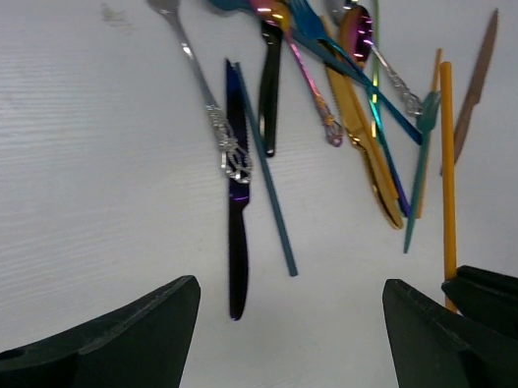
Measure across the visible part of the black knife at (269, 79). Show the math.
Physical size ≈ 10.6 cm
Endpoints: (266, 154), (272, 26)
Apparent size = √((272 - 266)² + (154 - 26)²) = 128 px
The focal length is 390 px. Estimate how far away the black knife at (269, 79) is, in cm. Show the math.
Depth = focal length · physical size / apparent size = 390 · 10.6 / 128 = 32.3 cm
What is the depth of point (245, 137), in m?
0.316
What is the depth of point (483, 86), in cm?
44.9
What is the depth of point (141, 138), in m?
0.281
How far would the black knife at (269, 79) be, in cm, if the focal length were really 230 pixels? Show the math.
Depth = focal length · physical size / apparent size = 230 · 10.6 / 128 = 19.0 cm
